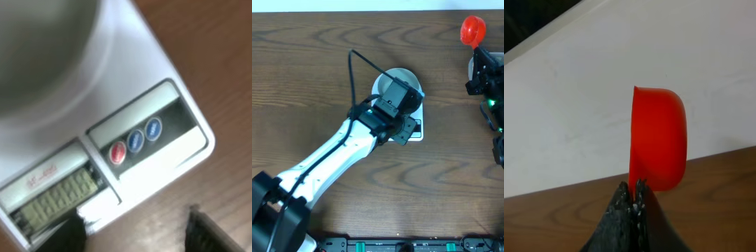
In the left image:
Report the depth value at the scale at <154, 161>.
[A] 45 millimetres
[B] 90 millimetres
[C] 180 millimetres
C
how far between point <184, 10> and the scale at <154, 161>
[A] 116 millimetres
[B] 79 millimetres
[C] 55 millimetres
A
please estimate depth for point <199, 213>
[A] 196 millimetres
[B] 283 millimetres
A
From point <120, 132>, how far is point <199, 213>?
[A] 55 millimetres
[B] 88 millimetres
B
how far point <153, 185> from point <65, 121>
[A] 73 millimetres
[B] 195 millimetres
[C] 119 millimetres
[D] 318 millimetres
A
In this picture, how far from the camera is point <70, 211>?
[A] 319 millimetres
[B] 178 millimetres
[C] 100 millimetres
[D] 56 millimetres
B
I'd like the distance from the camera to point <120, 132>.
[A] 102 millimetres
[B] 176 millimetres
B
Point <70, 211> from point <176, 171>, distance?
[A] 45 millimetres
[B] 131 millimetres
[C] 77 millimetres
C
